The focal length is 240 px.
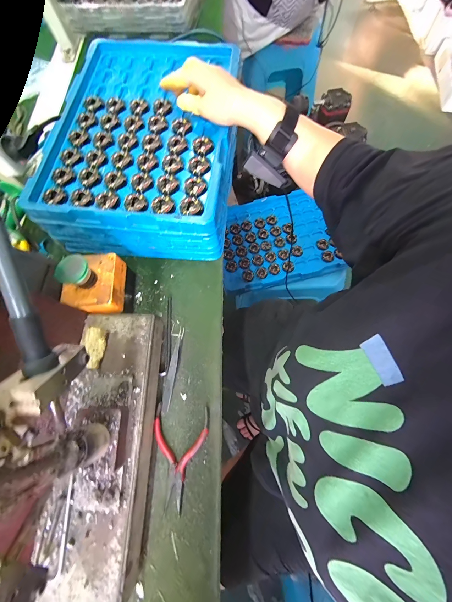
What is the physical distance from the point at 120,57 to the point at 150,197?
0.33m

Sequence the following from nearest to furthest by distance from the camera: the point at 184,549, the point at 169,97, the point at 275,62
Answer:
the point at 184,549, the point at 169,97, the point at 275,62

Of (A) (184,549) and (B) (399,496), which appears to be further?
(A) (184,549)

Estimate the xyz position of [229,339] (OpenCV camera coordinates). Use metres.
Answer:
(0.010, 0.104, 0.647)

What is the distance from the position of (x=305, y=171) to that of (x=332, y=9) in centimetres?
109.9

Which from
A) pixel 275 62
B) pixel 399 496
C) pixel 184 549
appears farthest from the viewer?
pixel 275 62

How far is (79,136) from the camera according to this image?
38.0 centimetres

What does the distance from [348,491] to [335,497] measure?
1.6 cm

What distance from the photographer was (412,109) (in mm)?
1437

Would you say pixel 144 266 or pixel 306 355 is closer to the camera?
pixel 306 355

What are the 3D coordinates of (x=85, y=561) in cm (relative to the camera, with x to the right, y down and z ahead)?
(-14.3, 26.6, 24.5)

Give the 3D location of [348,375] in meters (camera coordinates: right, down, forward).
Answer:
(0.107, 0.066, 0.210)

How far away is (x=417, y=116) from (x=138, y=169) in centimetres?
192.6

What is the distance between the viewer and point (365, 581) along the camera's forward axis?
17.7cm

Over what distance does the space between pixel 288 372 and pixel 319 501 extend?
113 mm

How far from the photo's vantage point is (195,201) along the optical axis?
33.2cm

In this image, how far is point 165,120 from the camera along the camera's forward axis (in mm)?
385

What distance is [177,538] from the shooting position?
28.4cm

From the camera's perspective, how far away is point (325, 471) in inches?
8.41

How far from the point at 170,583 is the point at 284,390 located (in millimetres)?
256

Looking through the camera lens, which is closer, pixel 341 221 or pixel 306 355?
pixel 306 355

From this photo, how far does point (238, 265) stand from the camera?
678 mm

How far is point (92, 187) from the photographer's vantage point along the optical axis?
1.141 ft
